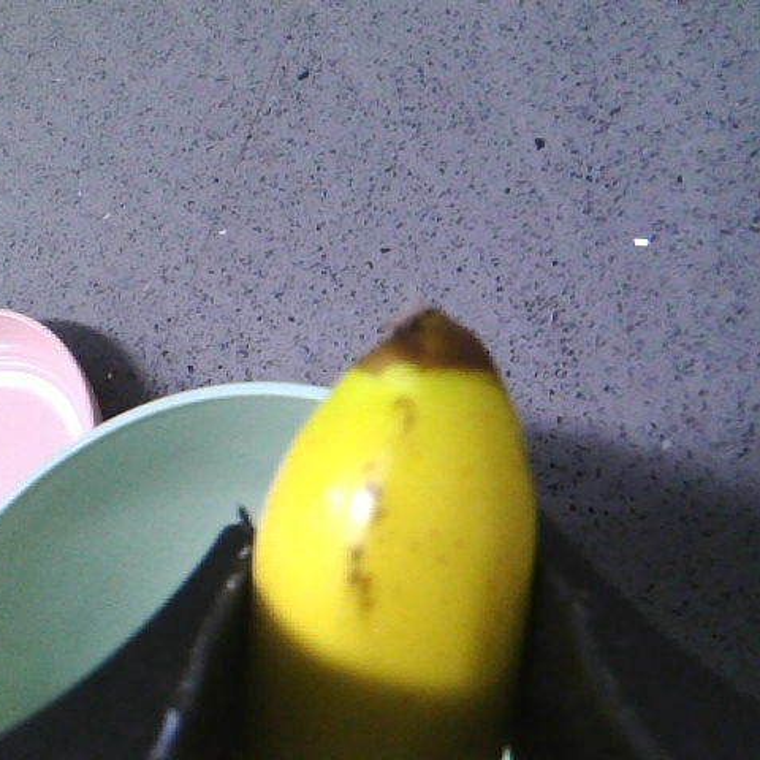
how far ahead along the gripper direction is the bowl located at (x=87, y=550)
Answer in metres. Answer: 0.089m
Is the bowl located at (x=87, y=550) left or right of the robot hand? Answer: Left
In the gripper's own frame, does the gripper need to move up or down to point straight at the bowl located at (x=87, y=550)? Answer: Down
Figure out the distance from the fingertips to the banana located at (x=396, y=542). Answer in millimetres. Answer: 38mm
